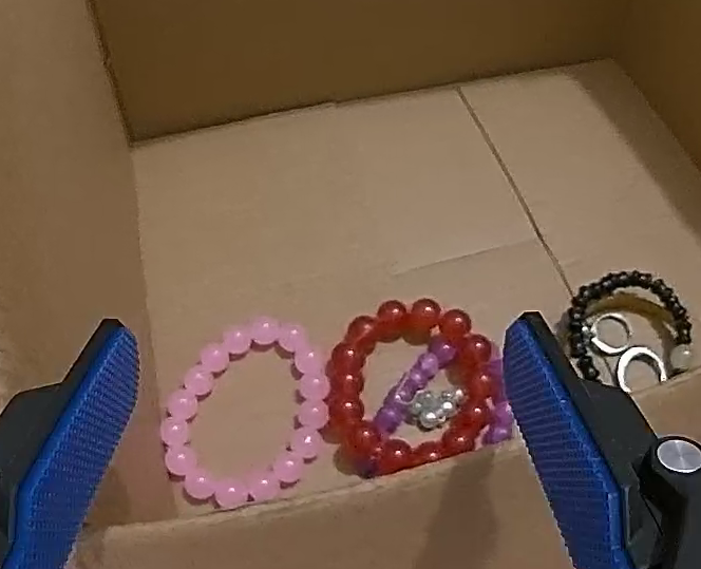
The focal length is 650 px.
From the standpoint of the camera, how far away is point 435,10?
0.280 m

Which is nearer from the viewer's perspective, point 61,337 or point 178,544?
point 178,544

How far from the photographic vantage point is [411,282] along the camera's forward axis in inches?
10.77

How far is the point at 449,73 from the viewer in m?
0.315

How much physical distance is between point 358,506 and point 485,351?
0.138 meters

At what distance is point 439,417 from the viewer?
9.45 inches

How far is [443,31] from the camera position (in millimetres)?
291

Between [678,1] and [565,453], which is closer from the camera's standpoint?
[565,453]

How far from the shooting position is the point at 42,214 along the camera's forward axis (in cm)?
14.4

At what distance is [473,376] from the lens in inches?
9.56

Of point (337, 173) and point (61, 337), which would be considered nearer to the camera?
point (61, 337)

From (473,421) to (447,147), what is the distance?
0.140 m

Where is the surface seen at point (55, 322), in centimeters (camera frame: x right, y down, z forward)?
(-6.7, 1.0, 13.8)

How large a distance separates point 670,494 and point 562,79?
0.310 metres

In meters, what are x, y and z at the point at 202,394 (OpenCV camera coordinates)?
(-0.056, 0.043, 0.242)

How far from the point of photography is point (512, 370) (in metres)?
0.113

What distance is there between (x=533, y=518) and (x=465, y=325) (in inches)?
4.97

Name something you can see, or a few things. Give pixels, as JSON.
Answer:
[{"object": "pink bead bracelet", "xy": [243, 412]}, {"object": "black bead bracelet", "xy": [628, 322]}, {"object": "red bead bracelet", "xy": [410, 385]}]
